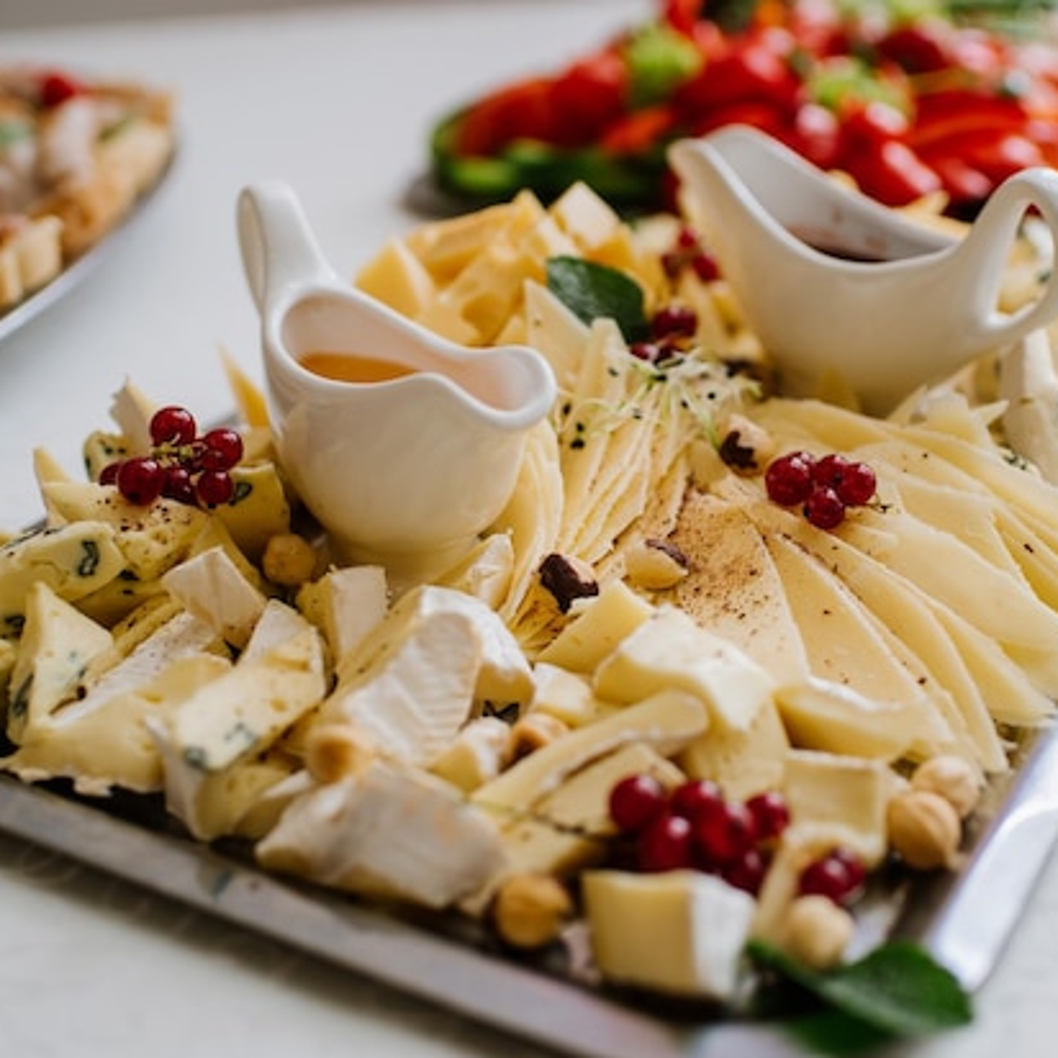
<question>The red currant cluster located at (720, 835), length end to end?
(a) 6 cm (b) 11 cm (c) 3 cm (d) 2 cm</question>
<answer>(a)</answer>
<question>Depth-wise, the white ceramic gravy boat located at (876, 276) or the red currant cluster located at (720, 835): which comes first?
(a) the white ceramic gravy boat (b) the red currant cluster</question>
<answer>(b)</answer>
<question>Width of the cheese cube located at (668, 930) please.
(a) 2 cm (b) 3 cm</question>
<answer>(b)</answer>
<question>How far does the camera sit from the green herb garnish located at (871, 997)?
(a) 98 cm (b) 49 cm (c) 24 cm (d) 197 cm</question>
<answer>(b)</answer>
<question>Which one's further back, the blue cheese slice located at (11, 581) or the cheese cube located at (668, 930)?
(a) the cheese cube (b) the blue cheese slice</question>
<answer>(b)</answer>
